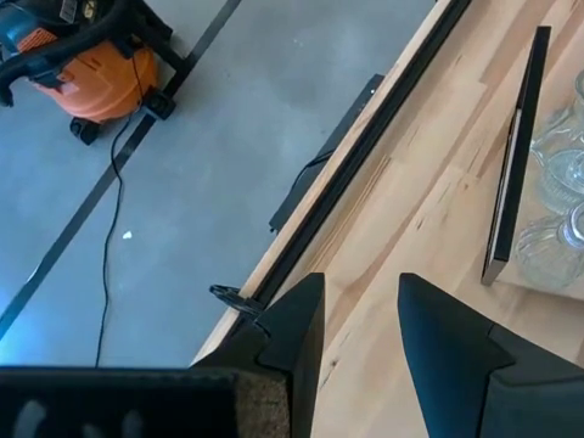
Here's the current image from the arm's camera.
<question>Answer this for the image: the surface at (445, 365) closer to the camera than the surface at (368, 67)?
(A) Yes (B) No</question>
<answer>A</answer>
<question>Depth reading at the surface at (205, 308)?
(A) 7.2 ft (B) 5.0 ft</question>
<answer>B</answer>
<question>Is the surface at (195, 130) less than 3 ft away from where the picture was taken?
(A) Yes (B) No</question>
<answer>B</answer>
